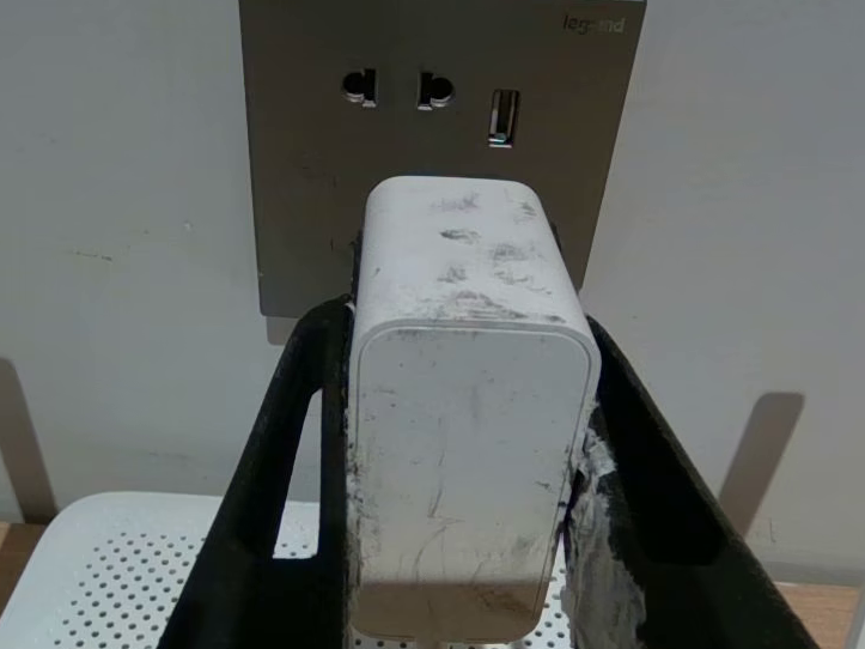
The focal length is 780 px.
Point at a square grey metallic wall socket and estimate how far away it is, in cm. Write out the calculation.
Location: (439, 134)
Edges: (248, 143), (615, 143)
Apparent size = 615 - 248 = 367 px
True size ~ 8.3 cm
Depth = focal length * true size / apparent size = 780 * 8.3 / 367 = 17.6 cm
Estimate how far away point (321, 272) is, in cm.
19.7
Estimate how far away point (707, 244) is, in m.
0.197
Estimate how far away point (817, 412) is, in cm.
22.6
